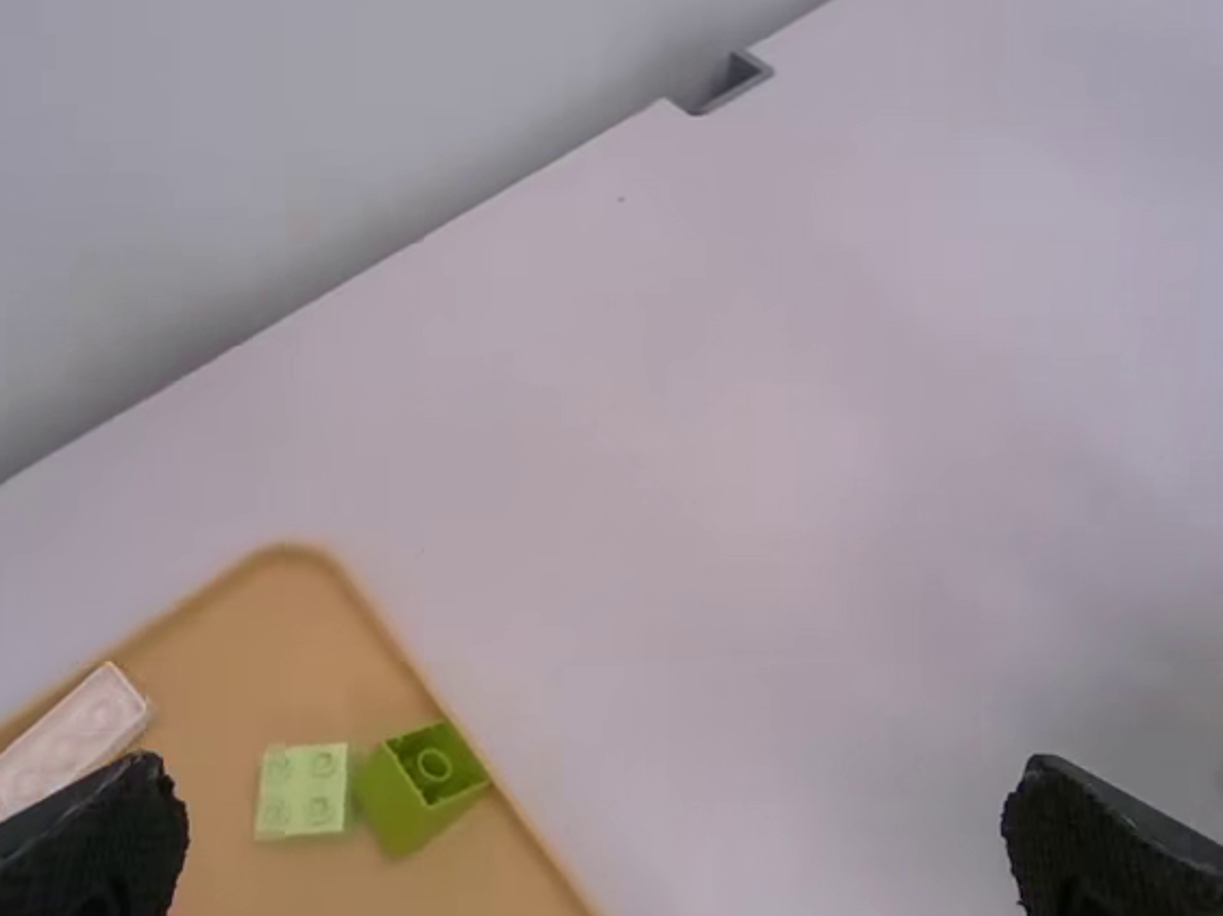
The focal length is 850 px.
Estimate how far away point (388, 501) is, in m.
0.397
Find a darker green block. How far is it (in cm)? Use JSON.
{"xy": [423, 784], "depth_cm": 30.6}
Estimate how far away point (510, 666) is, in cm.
35.2
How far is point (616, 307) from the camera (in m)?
0.443
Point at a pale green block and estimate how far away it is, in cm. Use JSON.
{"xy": [305, 793], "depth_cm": 31.3}
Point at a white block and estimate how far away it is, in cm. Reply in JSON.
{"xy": [66, 736], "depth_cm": 33.7}
